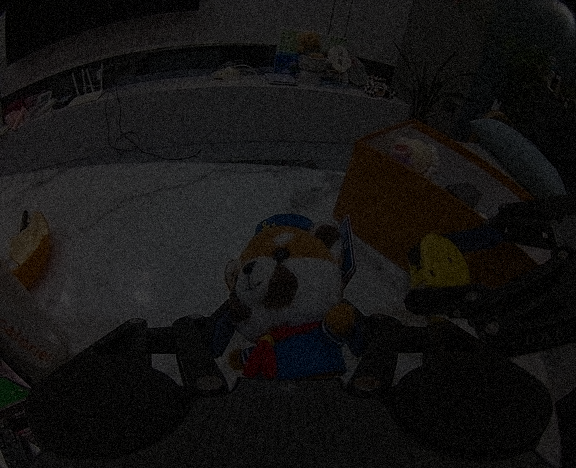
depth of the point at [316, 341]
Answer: 4 inches
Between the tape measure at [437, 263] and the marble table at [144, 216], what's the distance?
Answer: 13 inches
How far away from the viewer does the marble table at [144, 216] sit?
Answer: 12 inches
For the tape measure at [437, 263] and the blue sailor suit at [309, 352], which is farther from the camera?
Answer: the tape measure
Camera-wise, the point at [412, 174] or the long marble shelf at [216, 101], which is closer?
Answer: the point at [412, 174]
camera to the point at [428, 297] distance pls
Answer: 6 inches
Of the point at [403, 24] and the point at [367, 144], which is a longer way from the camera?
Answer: the point at [403, 24]
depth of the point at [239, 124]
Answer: 49 inches
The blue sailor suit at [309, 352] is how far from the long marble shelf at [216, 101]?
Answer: 51 inches
